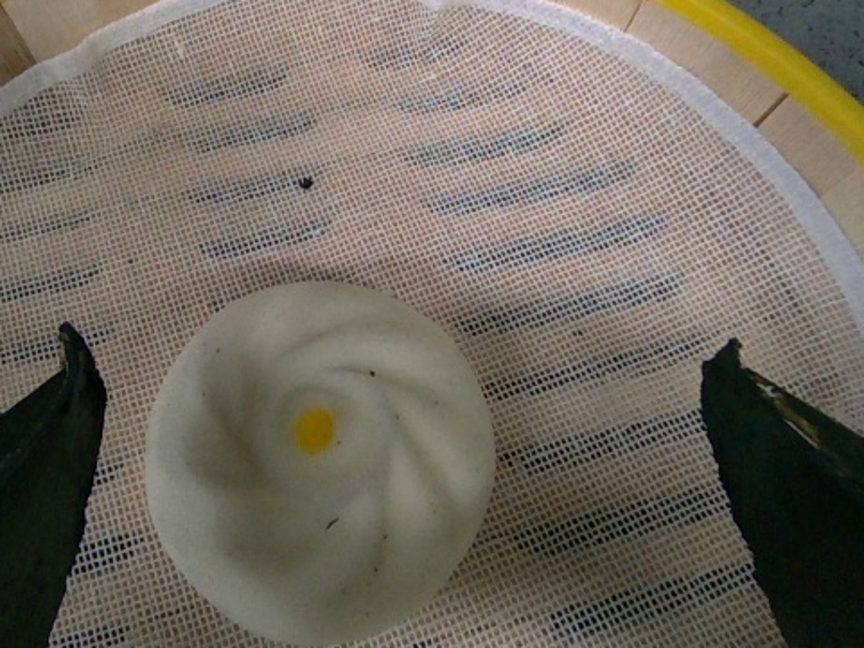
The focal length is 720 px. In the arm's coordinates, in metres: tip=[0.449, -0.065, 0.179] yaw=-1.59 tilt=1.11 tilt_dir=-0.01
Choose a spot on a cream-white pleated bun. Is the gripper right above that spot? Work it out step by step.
Cream-white pleated bun: at (322, 455)
Where the gripper would land: (392, 393)
Offset right in the picture ≈ -0.010 m
Offset up in the picture ≈ -0.009 m
Picture right, in the arm's axes = (cos(yaw), sin(yaw)) = (cos(-1.59), sin(-1.59)) = (-0.019, -1.000)
Picture up, in the arm's axes = (-sin(yaw), cos(yaw)) = (1.000, -0.019)
Move = offset right · picture right + offset up · picture up = -0.010 · (-0.019, -1.000) + (-0.009) · (1.000, -0.019) = (-0.009, 0.010) m
Goal = tip + move = (0.449, -0.065) + (-0.009, 0.010) = (0.440, -0.055) m
Length of the move = √((-0.009)² + 0.010²) = 0.013 m
Lined up (within 0.02 m)? 0.013 < 0.02, so yes
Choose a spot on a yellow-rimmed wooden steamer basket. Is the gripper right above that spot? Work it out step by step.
Yellow-rimmed wooden steamer basket: at (590, 553)
Where the gripper would land: (392, 393)
Offset right in the picture ≈ 0.036 m
Offset up in the picture ≈ -0.016 m
Picture right, in the arm's axes = (cos(yaw), sin(yaw)) = (cos(-1.59), sin(-1.59)) = (-0.019, -1.000)
Picture up, in the arm's axes = (-sin(yaw), cos(yaw)) = (1.000, -0.019)
Move = offset right · picture right + offset up · picture up = 0.036 · (-0.019, -1.000) + (-0.016) · (1.000, -0.019) = (-0.017, -0.036) m
Goal = tip + move = (0.449, -0.065) + (-0.017, -0.036) = (0.432, -0.101) m
Length of the move = √((-0.017)² + (-0.036)²) = 0.040 m
Lined up (within 0.02 m)? 0.040 ≥ 0.02, so no
